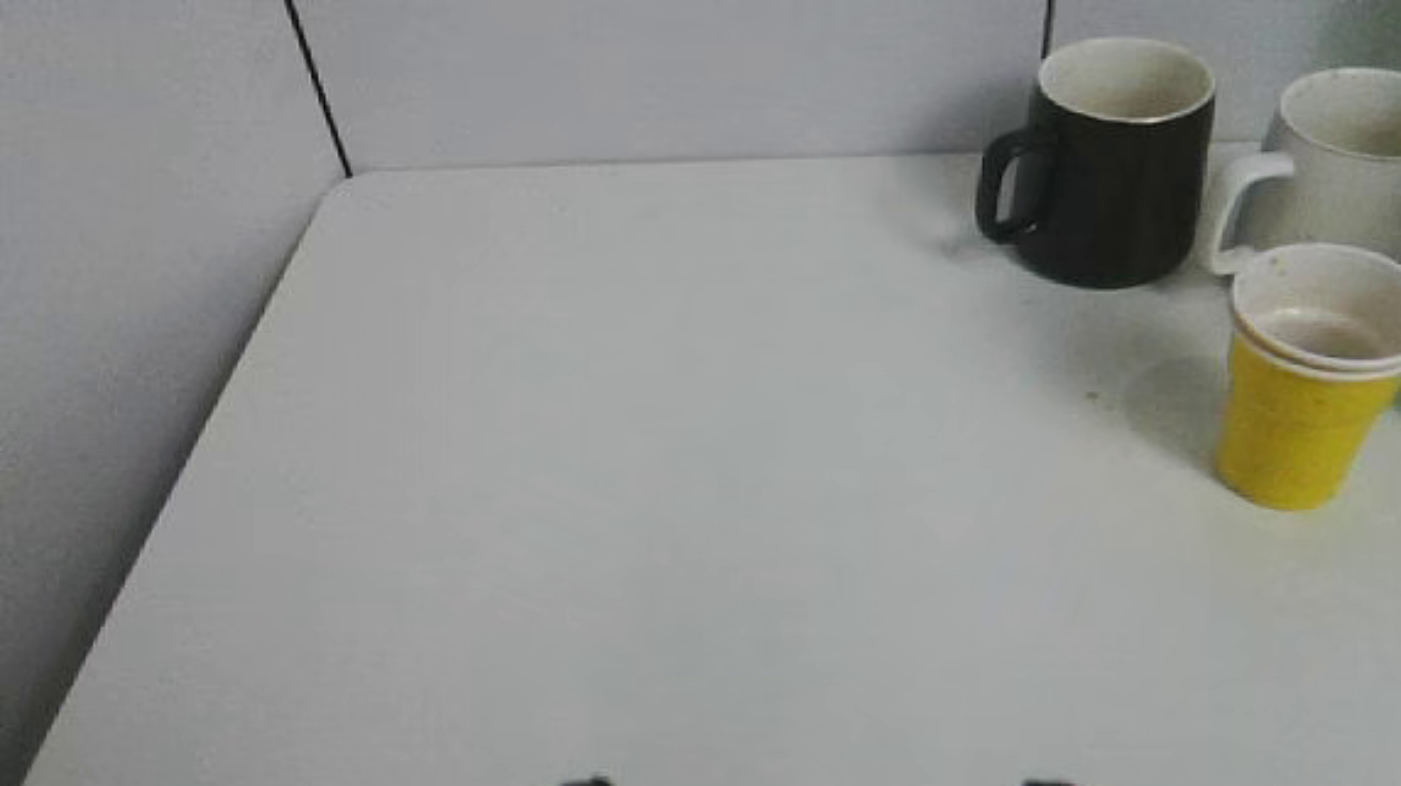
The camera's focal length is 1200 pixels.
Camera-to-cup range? Maybe 42.6 centimetres.
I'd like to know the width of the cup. About 6.6 centimetres across.
